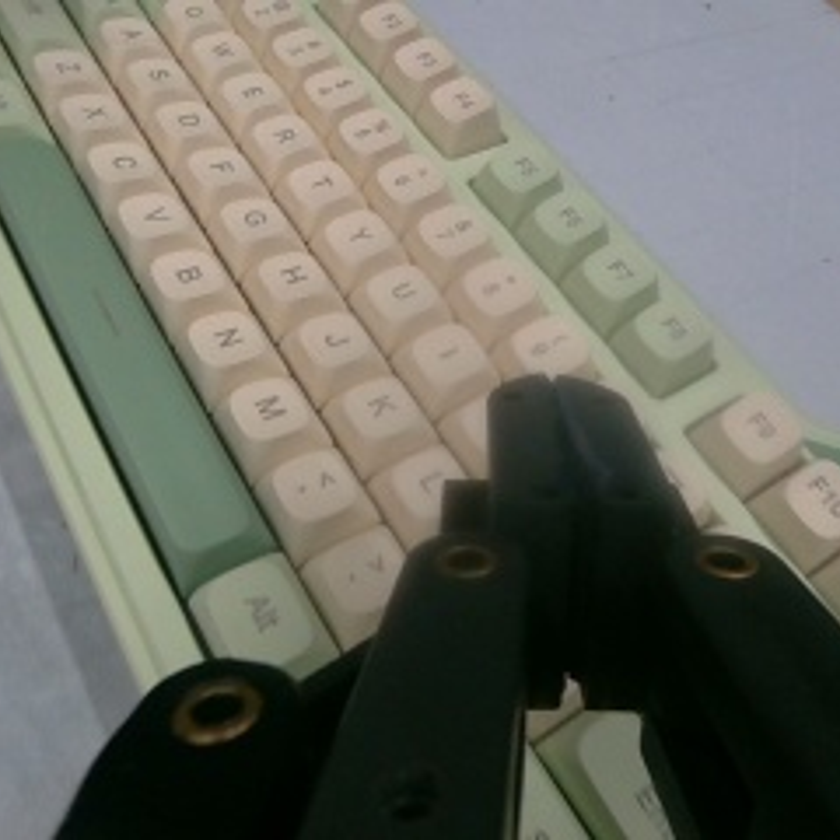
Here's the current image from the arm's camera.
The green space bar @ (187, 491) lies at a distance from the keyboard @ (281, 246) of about 6 cm.
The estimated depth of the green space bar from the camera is 13 cm.
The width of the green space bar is 2 cm.
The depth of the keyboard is 17 cm.
